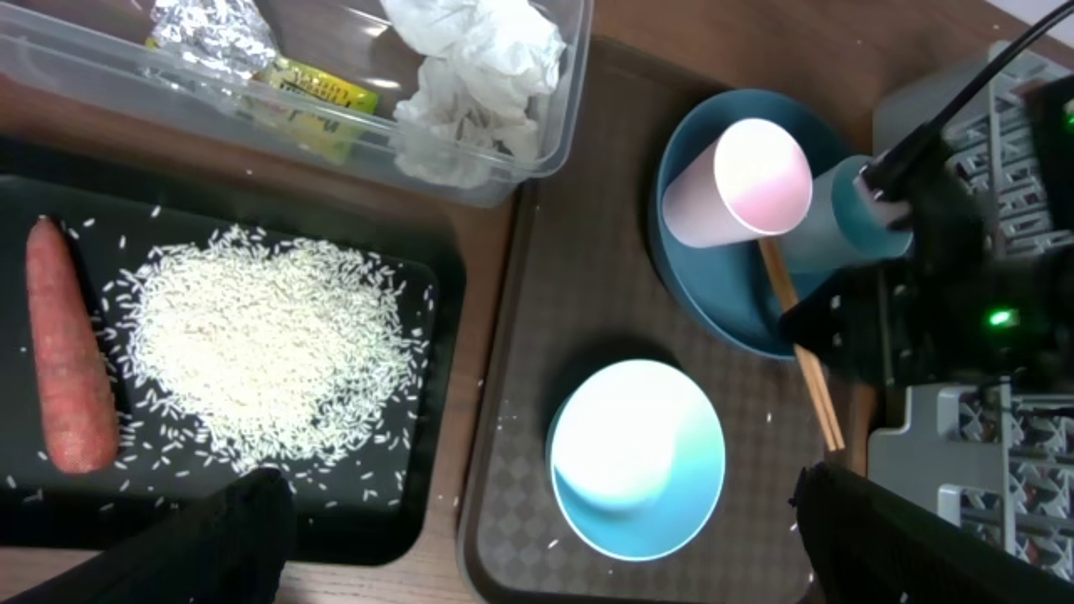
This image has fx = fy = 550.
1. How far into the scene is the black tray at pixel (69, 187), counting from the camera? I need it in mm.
297 mm from the camera.
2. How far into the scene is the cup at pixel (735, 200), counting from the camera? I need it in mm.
363 mm from the camera.
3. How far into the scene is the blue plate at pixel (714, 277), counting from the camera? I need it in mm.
419 mm from the camera.
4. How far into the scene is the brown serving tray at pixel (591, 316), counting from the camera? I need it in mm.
386 mm from the camera.
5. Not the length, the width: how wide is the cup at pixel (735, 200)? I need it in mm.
93 mm
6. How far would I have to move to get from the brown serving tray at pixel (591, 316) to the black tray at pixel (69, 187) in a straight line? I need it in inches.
Looks like 12.5 in.
